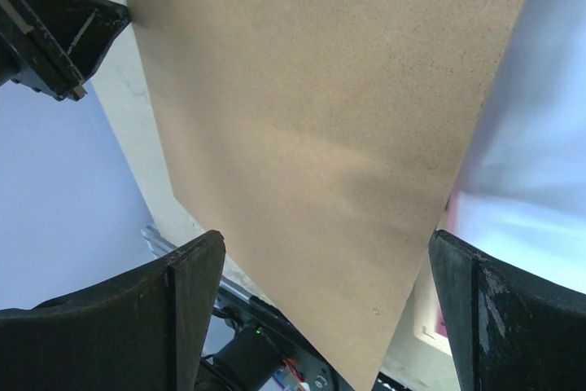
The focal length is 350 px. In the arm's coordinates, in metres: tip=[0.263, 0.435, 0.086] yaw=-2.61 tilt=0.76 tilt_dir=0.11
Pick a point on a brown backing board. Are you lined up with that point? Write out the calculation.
Brown backing board: pixel (317, 95)
Going straight down, the gripper lands at: (380, 196)
Gap right in the image ≈ -0.045 m
Gap up in the image ≈ 0.040 m
Image right, in the arm's axes = (cos(yaw), sin(yaw)) = (cos(-2.61), sin(-2.61)) = (-0.862, -0.507)
Image up, in the arm's axes = (-sin(yaw), cos(yaw)) = (0.507, -0.862)
Move = gap right · image right + gap up · image up = -0.045 · (-0.862, -0.507) + 0.040 · (0.507, -0.862) = (0.059, -0.012) m
New position = tip + move = (0.263, 0.435) + (0.059, -0.012) = (0.322, 0.423) m
Distance to move = √(0.059² + (-0.012)²) = 0.060 m
Lined up (within 0.02 m)? 0.060 ≥ 0.02, so no
